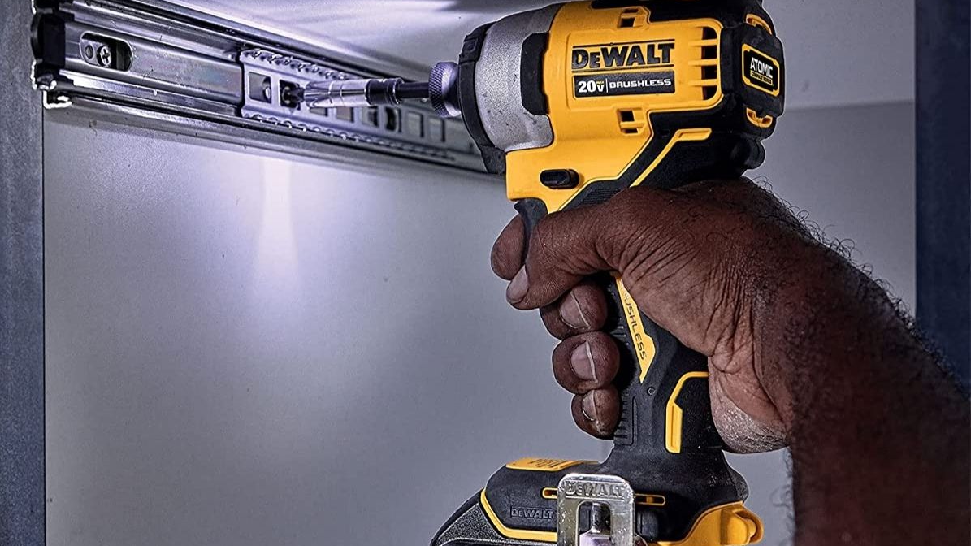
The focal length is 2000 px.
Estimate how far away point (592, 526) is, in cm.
61.9
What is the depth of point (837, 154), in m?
0.867
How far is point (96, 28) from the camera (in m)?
0.624
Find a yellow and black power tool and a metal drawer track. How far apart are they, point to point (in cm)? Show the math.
Yellow and black power tool: at (665, 432), depth ≈ 65.4 cm
Metal drawer track: at (210, 74), depth ≈ 67.5 cm
Gap in the image plane ≈ 19.2 cm
Depth gap = 67.5 − 65.4 = 2.1 cm
Straight-line distance = √(gap in the image plane² + depth gap²) = √(19.2² + 2.1²) = 19.3 cm
